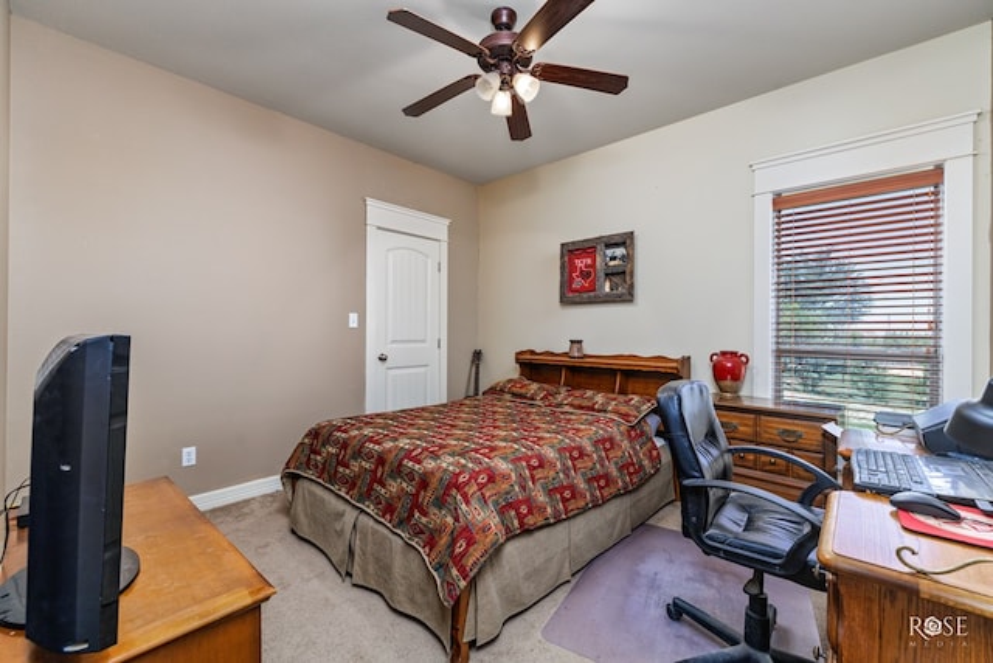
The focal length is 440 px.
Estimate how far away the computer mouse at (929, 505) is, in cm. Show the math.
Endpoints: (889, 498), (960, 514)
Real size ≈ 15.2 cm
Size in pixels = √((960 - 889)² + (514 - 498)²) = 73 px
Depth = focal length · real size / size in pixels = 440 · 15.2 / 73 = 91.6 cm
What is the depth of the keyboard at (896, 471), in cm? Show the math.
Endpoints: (852, 468), (927, 478)
Real size ≈ 20.2 cm
Size in pixels = √((927 - 852)² + (478 - 468)²) = 76 px
Depth = focal length · real size / size in pixels = 440 · 20.2 / 76 = 116.9 cm
